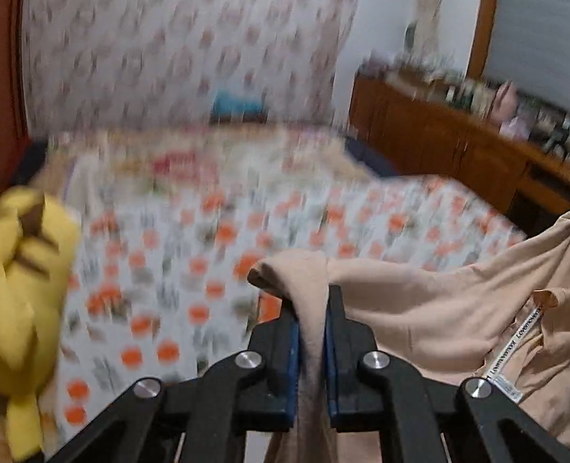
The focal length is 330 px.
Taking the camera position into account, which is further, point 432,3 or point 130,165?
point 432,3

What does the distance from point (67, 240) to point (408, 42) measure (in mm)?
2501

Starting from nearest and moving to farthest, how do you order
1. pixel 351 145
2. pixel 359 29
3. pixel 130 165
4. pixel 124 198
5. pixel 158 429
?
pixel 158 429, pixel 124 198, pixel 130 165, pixel 351 145, pixel 359 29

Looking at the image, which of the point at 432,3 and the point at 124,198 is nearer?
the point at 124,198

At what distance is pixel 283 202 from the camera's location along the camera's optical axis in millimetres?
492

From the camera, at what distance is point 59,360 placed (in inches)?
9.24

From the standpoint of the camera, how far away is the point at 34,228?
18.16 inches

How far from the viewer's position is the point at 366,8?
6.384ft

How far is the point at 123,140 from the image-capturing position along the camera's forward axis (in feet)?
4.180

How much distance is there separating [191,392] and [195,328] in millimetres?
241

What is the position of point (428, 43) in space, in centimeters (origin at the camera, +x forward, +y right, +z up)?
(185.3, 96.9, 129.0)

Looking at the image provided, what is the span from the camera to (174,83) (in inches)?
73.45

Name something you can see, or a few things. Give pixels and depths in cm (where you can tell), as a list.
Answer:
- peach-coloured garment (445,320)
- white label (516,337)
- wooden sideboard (451,132): 153.6 cm
- yellow plush toy (5,277)
- orange-and-leaf print sheet (209,239): 40.4 cm

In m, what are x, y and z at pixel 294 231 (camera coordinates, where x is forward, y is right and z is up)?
(0.434, 0.012, 0.000)

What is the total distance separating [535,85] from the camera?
135.5 centimetres

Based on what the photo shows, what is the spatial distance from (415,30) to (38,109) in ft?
8.616

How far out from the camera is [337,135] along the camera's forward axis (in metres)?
1.621

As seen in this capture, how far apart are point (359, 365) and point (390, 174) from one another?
4.341ft
